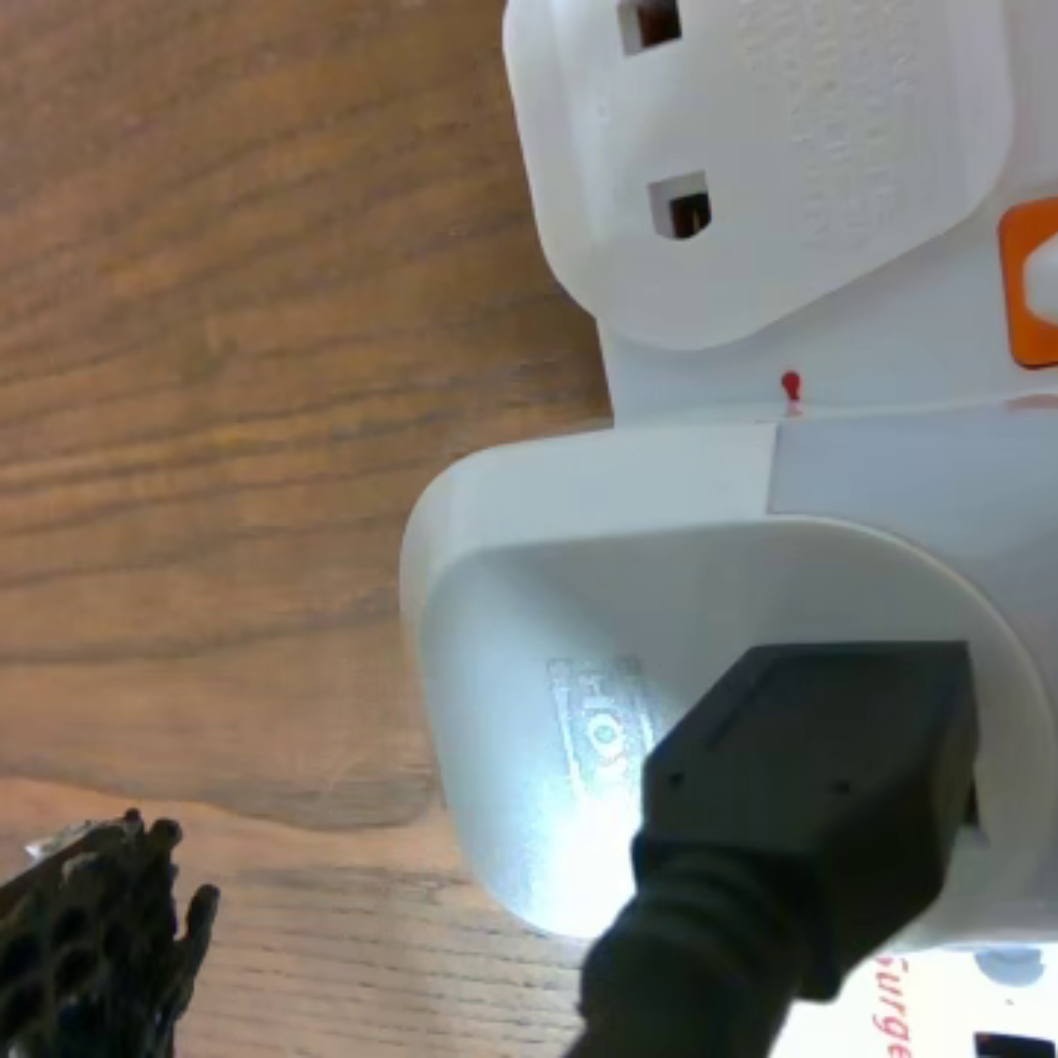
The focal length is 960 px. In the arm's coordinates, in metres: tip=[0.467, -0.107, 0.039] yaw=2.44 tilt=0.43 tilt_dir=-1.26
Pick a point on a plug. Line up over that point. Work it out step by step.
Plug: at (768, 136)
Spot straight below the gripper: (603, 874)
Error right in the image ≈ 0.010 m
Error up in the image ≈ 0.072 m
Image right, in the arm's axes = (cos(yaw), sin(yaw)) = (cos(2.44), sin(2.44)) = (-0.764, 0.645)
Image up, in the arm's axes = (-sin(yaw), cos(yaw)) = (-0.645, -0.764)
Move = error right * image right + error up * image up = 0.010 * (-0.764, 0.645) + 0.072 * (-0.645, -0.764) = (-0.054, -0.049) m
Target = tip + move = (0.467, -0.107) + (-0.054, -0.049) = (0.413, -0.156) m
Distance to move = sqrt((-0.054)^2 + (-0.049)^2) = 0.073 m
Lined up to begin with (within 0.02 m)? 0.073 >= 0.02, so no
